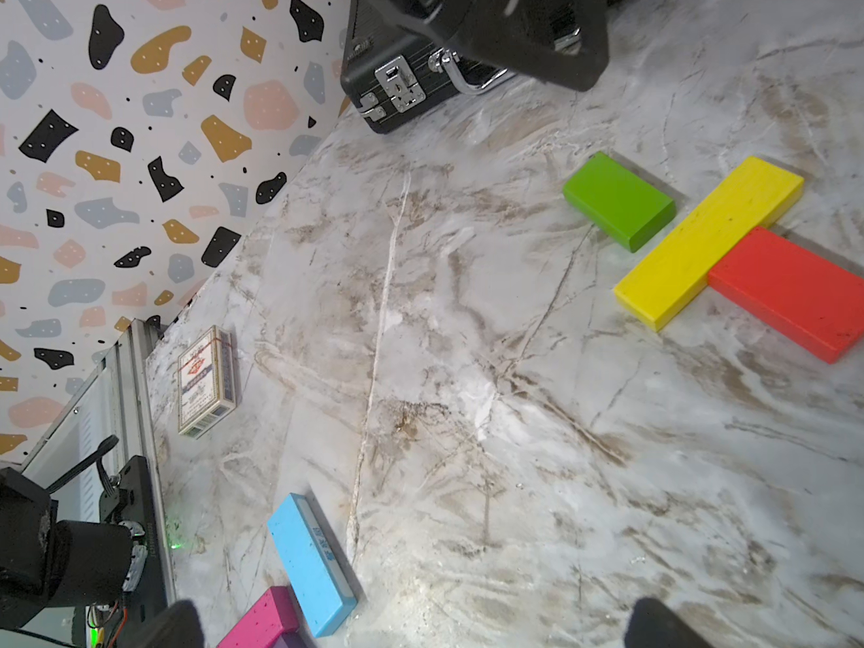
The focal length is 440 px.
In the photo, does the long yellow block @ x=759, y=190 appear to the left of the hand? No
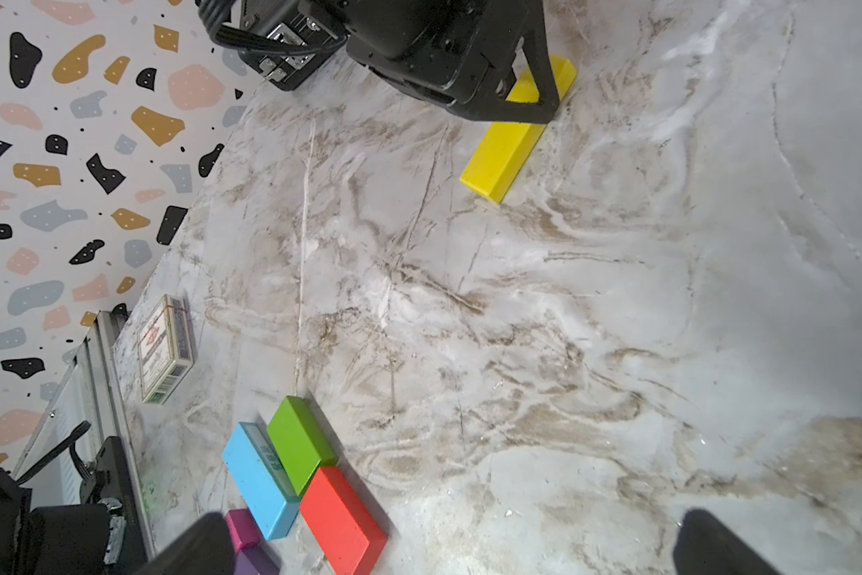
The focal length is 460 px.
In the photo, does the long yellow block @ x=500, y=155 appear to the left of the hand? No
